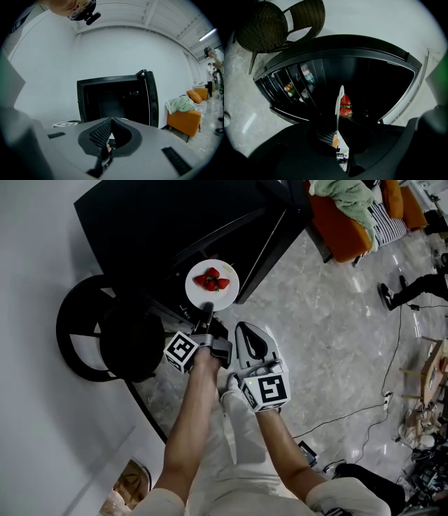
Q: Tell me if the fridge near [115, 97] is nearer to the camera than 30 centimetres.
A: Nope
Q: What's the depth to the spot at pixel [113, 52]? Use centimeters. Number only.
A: 82.4
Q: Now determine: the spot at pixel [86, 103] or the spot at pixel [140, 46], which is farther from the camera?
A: spot at pixel [140, 46]
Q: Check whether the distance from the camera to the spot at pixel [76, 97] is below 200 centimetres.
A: Yep
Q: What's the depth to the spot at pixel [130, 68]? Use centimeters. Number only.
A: 79.9
